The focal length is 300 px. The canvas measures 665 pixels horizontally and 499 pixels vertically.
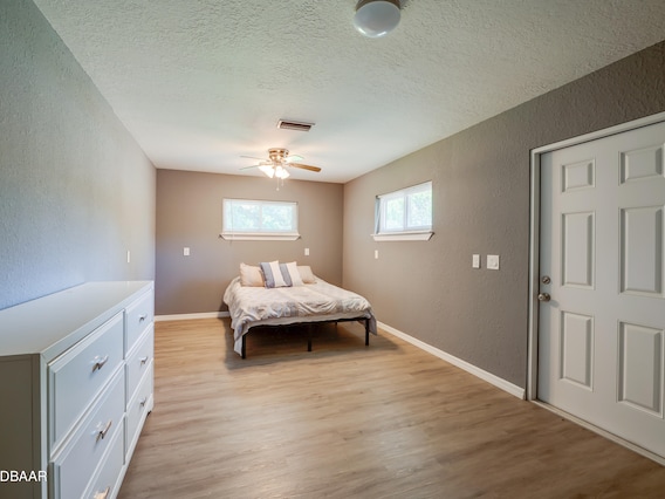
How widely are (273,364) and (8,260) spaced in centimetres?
221

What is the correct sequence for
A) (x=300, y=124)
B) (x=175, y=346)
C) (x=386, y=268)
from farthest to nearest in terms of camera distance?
(x=386, y=268), (x=175, y=346), (x=300, y=124)

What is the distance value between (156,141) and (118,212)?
106cm

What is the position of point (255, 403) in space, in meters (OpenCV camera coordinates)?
(-0.58, 1.16, 2.26)

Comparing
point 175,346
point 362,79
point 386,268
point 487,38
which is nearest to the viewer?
point 487,38

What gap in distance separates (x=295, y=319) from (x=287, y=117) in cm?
205

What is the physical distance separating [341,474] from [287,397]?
877 mm

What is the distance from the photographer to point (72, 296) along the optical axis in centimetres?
147

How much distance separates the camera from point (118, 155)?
2.71 m

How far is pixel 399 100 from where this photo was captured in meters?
2.38

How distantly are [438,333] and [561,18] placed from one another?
271 centimetres

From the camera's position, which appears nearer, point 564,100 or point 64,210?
point 64,210

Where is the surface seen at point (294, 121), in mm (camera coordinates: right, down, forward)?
(-355, -1187, 2783)

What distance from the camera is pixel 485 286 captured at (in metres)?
2.76

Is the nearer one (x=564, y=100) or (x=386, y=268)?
(x=564, y=100)

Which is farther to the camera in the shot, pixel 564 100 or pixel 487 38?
pixel 564 100

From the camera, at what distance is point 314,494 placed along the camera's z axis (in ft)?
4.74

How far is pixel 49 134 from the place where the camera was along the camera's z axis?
1560 mm

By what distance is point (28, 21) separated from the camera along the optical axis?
139cm

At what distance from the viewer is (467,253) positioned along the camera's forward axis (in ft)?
9.68

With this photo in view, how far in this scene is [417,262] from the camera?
3.64 metres

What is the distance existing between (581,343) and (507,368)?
60 centimetres

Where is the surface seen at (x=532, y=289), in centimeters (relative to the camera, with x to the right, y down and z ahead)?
(155, 31, 237)
